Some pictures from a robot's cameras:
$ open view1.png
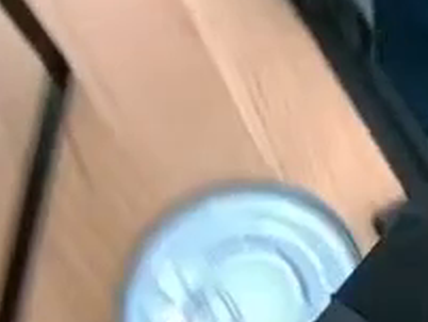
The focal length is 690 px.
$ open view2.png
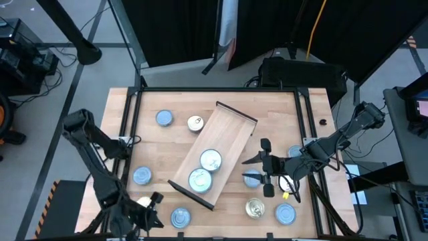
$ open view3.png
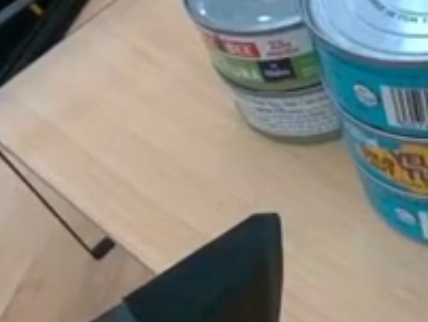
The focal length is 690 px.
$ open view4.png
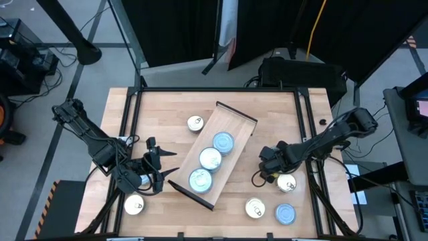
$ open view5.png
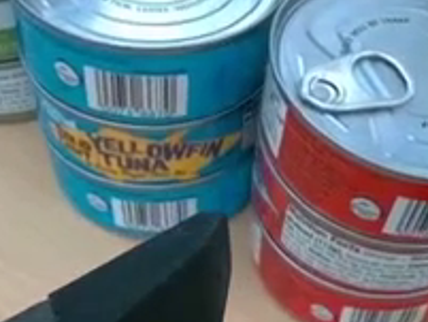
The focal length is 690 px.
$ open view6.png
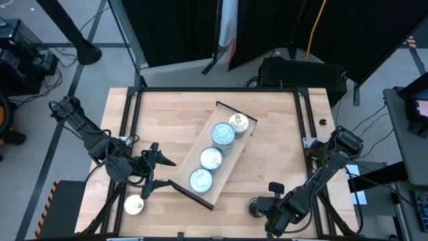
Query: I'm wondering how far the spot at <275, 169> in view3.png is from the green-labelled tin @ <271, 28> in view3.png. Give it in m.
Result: 0.073 metres.
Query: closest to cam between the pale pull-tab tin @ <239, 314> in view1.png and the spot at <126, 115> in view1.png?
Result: The pale pull-tab tin @ <239, 314> in view1.png.
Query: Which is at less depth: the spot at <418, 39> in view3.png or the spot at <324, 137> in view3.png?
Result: The spot at <418, 39> in view3.png.
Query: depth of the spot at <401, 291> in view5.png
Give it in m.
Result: 0.209 metres.
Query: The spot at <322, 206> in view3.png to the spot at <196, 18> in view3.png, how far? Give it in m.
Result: 0.090 metres.
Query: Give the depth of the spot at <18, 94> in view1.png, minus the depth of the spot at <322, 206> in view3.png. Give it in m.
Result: 0.053 metres.
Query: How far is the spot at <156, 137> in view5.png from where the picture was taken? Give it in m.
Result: 0.222 metres.
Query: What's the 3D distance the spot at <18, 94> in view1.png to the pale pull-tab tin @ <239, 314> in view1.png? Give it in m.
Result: 0.146 metres.
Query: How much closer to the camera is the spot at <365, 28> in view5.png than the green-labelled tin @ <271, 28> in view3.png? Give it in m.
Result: 0.053 metres.
